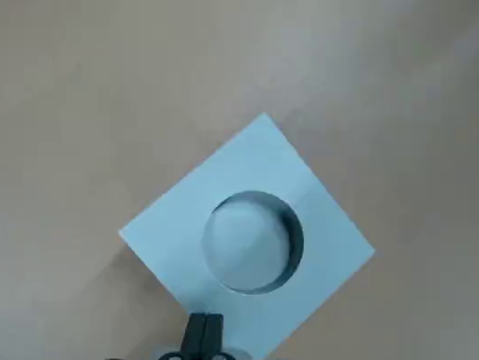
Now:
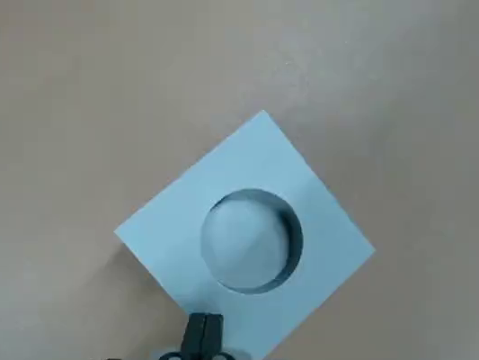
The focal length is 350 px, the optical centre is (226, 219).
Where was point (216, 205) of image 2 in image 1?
[217, 207]
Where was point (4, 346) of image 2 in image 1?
[7, 347]
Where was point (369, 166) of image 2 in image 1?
[369, 169]
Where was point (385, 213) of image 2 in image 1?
[385, 215]
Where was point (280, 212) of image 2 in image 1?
[281, 213]
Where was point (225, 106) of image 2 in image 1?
[226, 109]
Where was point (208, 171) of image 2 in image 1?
[209, 173]
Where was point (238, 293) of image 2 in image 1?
[239, 294]
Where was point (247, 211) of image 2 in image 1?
[248, 213]
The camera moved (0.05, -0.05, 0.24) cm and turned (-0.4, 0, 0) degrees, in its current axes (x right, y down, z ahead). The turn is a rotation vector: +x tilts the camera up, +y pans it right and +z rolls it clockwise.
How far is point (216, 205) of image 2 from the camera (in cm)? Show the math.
Same point in image 1: (217, 207)
Lens distortion: small
Without the rotation = (217, 207) rotated by (0.4, 0, 0) degrees = (217, 205)
Parallax in x = 217 - 216 = 1 px, too small to triangulate
Depth by eye ~ 17.1 cm
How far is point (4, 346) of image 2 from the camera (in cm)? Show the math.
Same point in image 1: (7, 347)
Lens distortion: small
Without the rotation = (7, 347) rotated by (0.4, 0, 0) degrees = (8, 344)
Parallax in x = 8 - 4 = 4 px, too small to triangulate
Depth by eye ~ 22.4 cm
